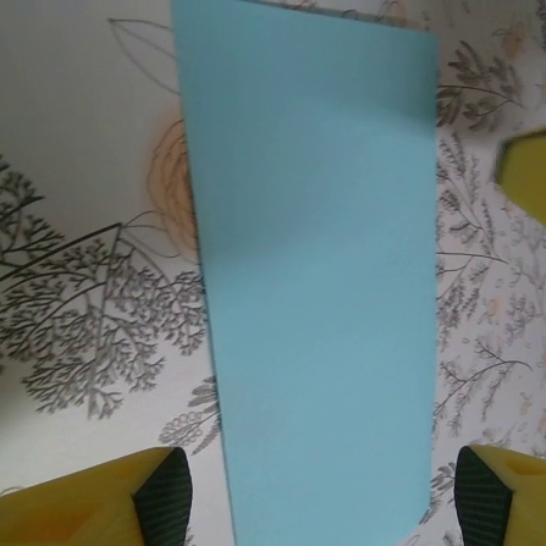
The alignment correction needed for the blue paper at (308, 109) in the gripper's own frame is 0.004 metres to the left and 0.059 metres up.
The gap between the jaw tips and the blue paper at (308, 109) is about 0.108 metres.
